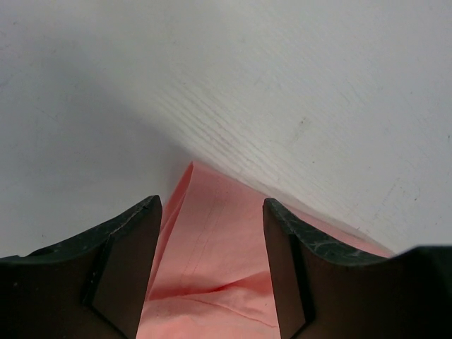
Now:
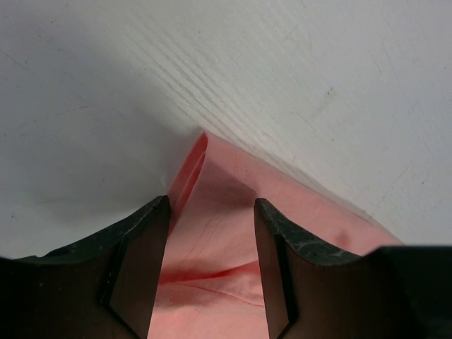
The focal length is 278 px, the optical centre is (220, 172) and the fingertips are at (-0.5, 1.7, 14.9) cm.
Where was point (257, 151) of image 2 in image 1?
[243, 176]
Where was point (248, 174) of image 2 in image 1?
[235, 196]
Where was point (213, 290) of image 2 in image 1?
[208, 302]
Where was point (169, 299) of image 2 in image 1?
[168, 309]
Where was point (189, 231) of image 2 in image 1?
[181, 246]
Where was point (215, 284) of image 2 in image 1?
[210, 297]
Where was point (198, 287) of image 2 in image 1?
[194, 299]
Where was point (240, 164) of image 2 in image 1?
[227, 188]
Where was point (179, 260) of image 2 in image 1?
[177, 275]
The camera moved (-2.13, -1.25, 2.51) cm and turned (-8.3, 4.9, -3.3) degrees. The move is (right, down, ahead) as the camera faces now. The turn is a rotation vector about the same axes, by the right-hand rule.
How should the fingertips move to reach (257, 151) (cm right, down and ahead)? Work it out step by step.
In image 1: (243, 176)
Lens distortion: small
Without the rotation = (243, 176) rotated by (8.3, -4.9, 3.3) degrees = (220, 136)
Disparity in x = 220 − 257 = -37 px
Pixels from centre = 220 − 220 = 0 px
Depth = (focal length × move right − pixels from centre × move ahead) ÷ disparity = (278 × (-2.13) − 0 × 2.51) ÷ (-37) = (-592.14 − 0) ÷ (-37) = -592.14 ÷ (-37) = 16.0 cm
Right of the camera = (x − centre x) × depth ÷ focal length = (257 − 220) × 16.0 ÷ 278 = 2.1 cm
Down from the camera = (y − centre y) × depth ÷ focal length = (151 − 172) × 16.0 ÷ 278 = -1.2 cm
Offset = (right, down, depth) − fingertips = (2.1, -1.2, 16.0) − (-0.5, 1.7, 14.9) = (2.6, -2.9, 1.1) cm
Between the fingers? no
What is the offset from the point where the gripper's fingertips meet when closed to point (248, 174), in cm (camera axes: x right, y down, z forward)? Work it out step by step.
In image 1: (235, 196)
Lens distortion: small
Without the rotation = (235, 196) rotated by (8.3, -4.9, 3.3) degrees = (211, 156)
Disparity in x = 211 − 248 = -37 px
Pixels from centre = 211 − 220 = -9 px
Depth = (focal length × move right − pixels from centre × move ahead) ÷ disparity = (278 × (-2.13) − (-9) × 2.51) ÷ (-37) = (-592.14 − (-22.59)) ÷ (-37) = -569.55 ÷ (-37) = 15.4 cm
Right of the camera = (x − centre x) × depth ÷ focal length = (248 − 220) × 15.4 ÷ 278 = 1.6 cm
Down from the camera = (y − centre y) × depth ÷ focal length = (174 − 172) × 15.4 ÷ 278 = 0.1 cm
Offset = (right, down, depth) − fingertips = (1.6, 0.1, 15.4) − (-0.5, 1.7, 14.9) = (2.1, -1.6, 0.5) cm
Between the fingers? no
